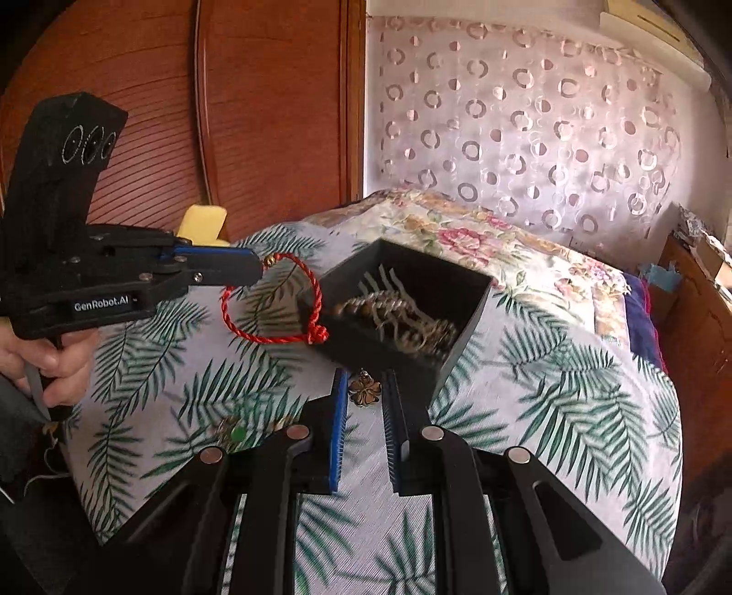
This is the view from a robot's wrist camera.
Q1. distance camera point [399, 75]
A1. Roughly 1.56 m.

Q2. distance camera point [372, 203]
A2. Roughly 1.23 m.

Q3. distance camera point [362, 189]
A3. Roughly 2.29 m.

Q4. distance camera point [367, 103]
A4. Roughly 1.83 m.

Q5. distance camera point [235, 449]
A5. Roughly 0.17 m.

